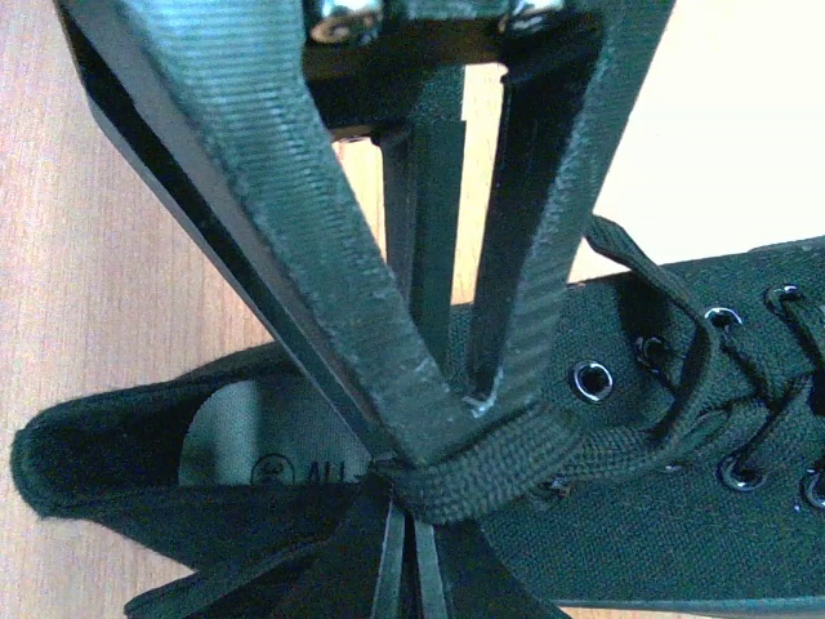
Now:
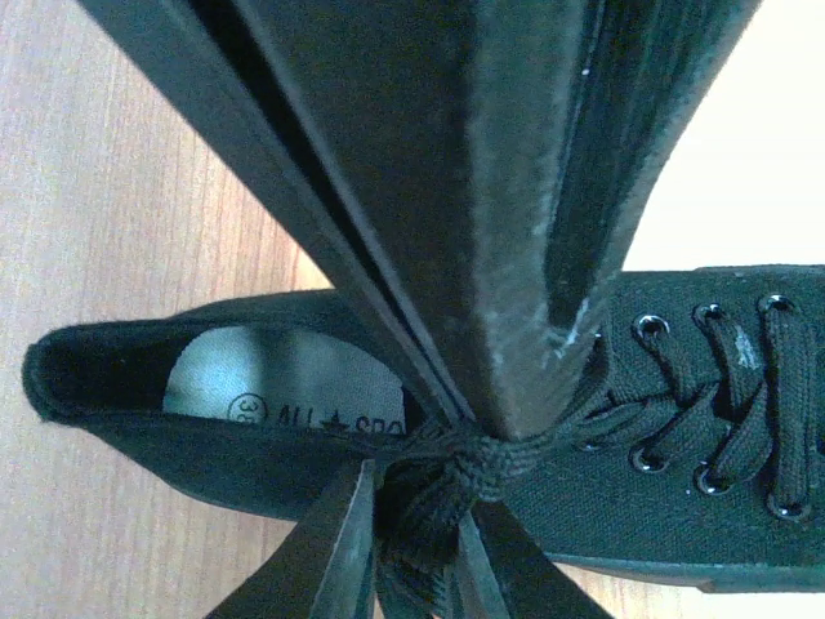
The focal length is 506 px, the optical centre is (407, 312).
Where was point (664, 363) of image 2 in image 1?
[744, 360]
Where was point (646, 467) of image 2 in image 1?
[741, 484]
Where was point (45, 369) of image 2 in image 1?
[37, 457]
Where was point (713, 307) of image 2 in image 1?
[788, 288]
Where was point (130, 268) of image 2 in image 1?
[132, 331]
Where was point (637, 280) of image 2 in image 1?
[692, 270]
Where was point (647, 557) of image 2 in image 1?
[761, 593]
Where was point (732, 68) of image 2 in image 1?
[743, 40]
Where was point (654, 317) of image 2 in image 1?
[721, 309]
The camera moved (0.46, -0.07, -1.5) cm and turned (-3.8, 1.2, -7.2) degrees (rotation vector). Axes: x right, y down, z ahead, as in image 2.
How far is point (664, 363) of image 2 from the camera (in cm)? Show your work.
Match in image 1: (744, 360)
Lens distortion: small
With the camera's turn undone = (744, 360) rotated by (3.8, -1.2, 7.2) degrees = (720, 366)
Parallax in x = 720 - 664 = 56 px
Pixels from centre = 720 - 407 = 313 px
Depth = (focal length × move right - pixels from centre × move ahead) / parallax = (506 × 0.46 - 313 × (-1.5)) / 56 = (232.76 - (-469.5)) / 56 = 702.26 / 56 = 12.5 cm
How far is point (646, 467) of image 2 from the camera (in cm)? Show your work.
Match in image 1: (741, 484)
Lens distortion: small
With the camera's turn undone = (741, 484) rotated by (3.8, -1.2, 7.2) degrees = (698, 484)
Parallax in x = 698 - 646 = 52 px
Pixels from centre = 698 - 407 = 291 px
Depth = (focal length × move right - pixels from centre × move ahead) / parallax = (506 × 0.46 - 291 × (-1.5)) / 52 = (232.76 - (-436.5)) / 52 = 669.26 / 52 = 12.9 cm
